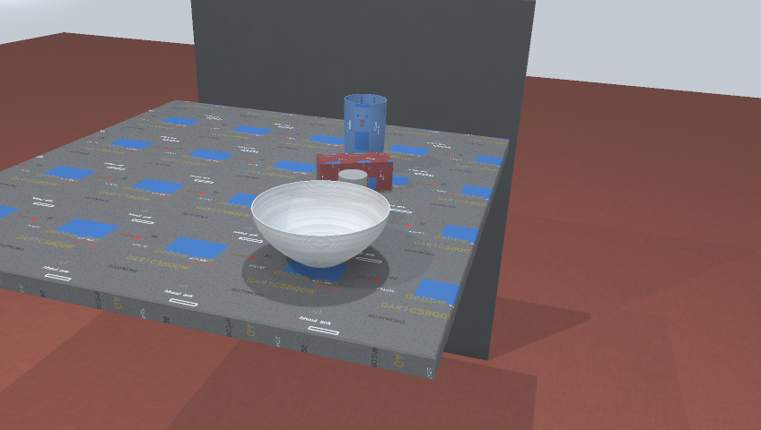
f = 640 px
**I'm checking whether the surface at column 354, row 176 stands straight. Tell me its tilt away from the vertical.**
88°

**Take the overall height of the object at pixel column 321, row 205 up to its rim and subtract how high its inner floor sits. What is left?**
0.068 m

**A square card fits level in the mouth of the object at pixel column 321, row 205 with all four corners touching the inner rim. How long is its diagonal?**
0.177 m

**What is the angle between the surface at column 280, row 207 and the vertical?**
31°

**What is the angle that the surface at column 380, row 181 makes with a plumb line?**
0°

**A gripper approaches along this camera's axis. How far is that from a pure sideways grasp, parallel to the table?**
24°

